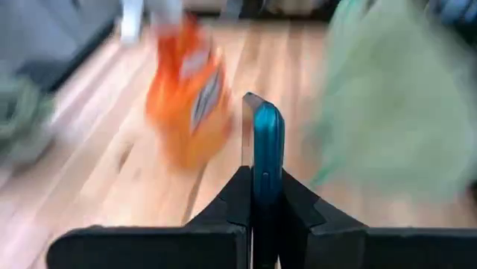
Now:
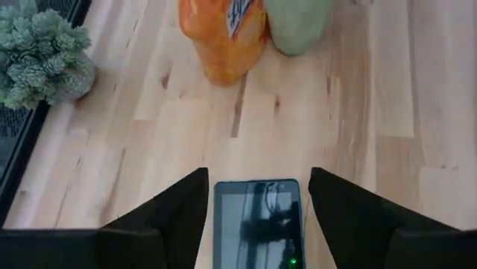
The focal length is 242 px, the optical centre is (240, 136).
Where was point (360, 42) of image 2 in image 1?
[313, 146]
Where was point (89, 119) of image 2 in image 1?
[24, 191]
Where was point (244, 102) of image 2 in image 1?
[199, 190]
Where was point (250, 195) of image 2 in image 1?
out of view
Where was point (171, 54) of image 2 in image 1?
[136, 134]
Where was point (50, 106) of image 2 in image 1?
out of view
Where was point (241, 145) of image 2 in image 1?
hidden
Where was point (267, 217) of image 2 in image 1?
out of view
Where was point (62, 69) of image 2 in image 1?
[10, 135]
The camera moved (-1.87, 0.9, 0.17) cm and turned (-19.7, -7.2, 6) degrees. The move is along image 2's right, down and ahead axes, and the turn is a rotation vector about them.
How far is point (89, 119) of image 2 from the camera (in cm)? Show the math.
In image 1: (24, 191)
Lens distortion: small
Without the rotation = (24, 191) rotated by (19.7, 7.2, -6) degrees = (80, 124)
Shift in x = 80 - 89 = -9 px, too small to triangulate
Depth by eye: about 43.3 cm
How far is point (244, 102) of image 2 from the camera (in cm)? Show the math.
In image 1: (199, 190)
Lens distortion: small
Without the rotation = (199, 190) rotated by (19.7, 7.2, -6) degrees = (232, 108)
Shift in x = 232 - 244 = -12 px
Pixels from centre = 232 - 240 = -8 px
Depth = (focal length * move right - pixels from centre * move ahead) / shift = (242 * (-1.87) - (-8) * 0.17) / (-12) = (-452.54 - (-1.36)) / (-12) = -451.18 / (-12) = 37.6 cm
